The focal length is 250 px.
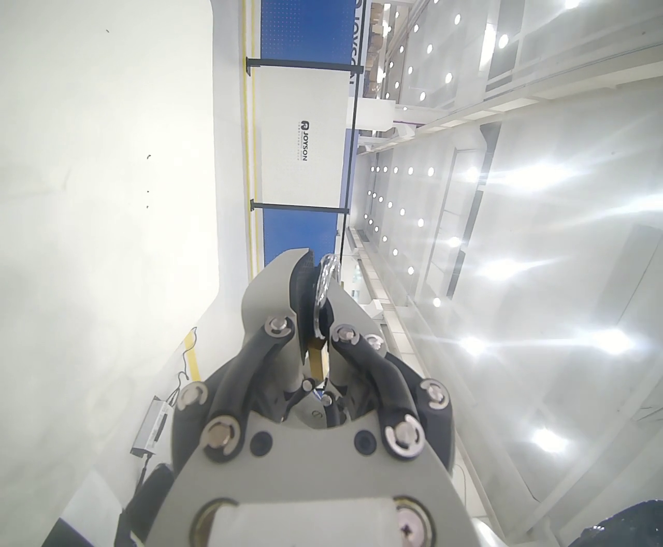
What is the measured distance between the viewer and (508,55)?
397.4 cm

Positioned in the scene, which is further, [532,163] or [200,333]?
[532,163]

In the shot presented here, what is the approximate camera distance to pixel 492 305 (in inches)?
180.63

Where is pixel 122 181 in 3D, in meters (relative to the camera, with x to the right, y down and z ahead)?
(-0.230, -0.105, 0.274)

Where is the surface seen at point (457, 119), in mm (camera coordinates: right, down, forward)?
(3040, -3429, 5340)

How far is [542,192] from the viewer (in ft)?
12.172

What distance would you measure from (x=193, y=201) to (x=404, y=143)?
29.641 ft

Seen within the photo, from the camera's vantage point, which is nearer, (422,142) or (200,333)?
(200,333)

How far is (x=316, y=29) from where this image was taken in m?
2.073

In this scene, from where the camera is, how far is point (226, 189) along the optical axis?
2.381 metres

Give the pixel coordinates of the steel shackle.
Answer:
(327, 272)

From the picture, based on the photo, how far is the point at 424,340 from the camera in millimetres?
6533

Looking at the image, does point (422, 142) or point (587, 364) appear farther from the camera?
point (422, 142)

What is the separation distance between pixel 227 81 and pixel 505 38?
17.028 ft

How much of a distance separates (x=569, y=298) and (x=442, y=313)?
9.371 feet

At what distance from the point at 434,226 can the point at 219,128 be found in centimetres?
588.9

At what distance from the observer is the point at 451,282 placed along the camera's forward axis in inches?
234.43

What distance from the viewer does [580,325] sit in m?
3.127
